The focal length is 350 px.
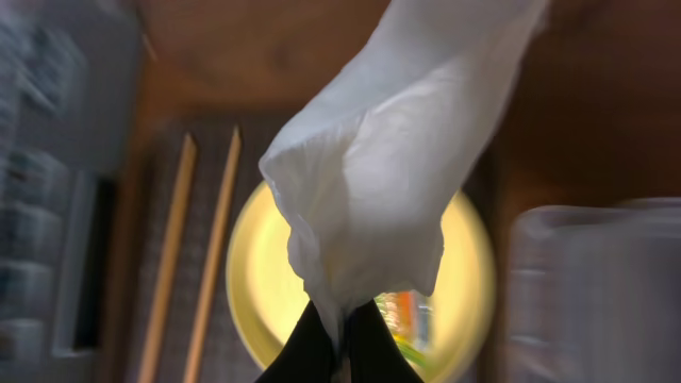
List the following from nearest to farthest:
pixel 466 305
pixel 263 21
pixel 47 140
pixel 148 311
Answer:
pixel 466 305 < pixel 47 140 < pixel 148 311 < pixel 263 21

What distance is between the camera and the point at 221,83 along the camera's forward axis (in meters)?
0.315

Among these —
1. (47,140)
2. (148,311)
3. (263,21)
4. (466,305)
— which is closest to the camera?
(466,305)

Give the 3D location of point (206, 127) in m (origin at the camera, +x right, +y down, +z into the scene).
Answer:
(-0.116, -0.056, 0.307)

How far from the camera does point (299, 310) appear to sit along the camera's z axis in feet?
0.872

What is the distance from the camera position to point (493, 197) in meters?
0.254

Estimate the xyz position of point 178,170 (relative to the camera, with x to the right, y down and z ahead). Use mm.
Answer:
(-142, -17, 307)

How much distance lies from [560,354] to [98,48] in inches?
16.90

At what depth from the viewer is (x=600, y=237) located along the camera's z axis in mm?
235

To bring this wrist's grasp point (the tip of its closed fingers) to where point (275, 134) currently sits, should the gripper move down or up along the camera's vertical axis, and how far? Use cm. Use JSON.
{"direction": "up", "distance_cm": 8.2}

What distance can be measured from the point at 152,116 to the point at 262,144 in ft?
0.383

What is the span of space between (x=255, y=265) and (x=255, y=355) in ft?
0.216

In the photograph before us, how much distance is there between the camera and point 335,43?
300 millimetres

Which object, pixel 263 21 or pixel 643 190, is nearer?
pixel 643 190

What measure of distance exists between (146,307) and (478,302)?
0.266m

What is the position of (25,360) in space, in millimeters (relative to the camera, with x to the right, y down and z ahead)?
(-222, 121, 244)

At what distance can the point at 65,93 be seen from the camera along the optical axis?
0.270 metres

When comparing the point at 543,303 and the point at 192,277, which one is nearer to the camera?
the point at 543,303

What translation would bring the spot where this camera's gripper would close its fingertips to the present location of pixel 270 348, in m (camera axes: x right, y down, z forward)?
(-0.050, 0.084, 0.164)

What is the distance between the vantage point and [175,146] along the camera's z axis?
311 millimetres

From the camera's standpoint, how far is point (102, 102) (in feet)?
0.986

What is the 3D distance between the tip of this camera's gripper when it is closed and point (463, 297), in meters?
0.170

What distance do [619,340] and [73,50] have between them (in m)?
0.451

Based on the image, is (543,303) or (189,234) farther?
(189,234)

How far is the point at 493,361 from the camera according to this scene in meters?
0.237

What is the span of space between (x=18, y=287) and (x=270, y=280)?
175mm

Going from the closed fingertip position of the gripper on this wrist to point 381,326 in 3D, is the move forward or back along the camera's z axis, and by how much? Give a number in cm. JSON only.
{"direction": "back", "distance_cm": 2.3}
